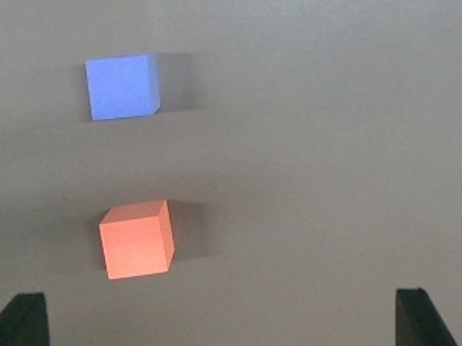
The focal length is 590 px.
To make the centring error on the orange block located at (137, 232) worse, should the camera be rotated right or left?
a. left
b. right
b
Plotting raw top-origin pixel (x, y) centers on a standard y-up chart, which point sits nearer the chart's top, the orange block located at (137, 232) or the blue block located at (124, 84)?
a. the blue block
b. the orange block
b
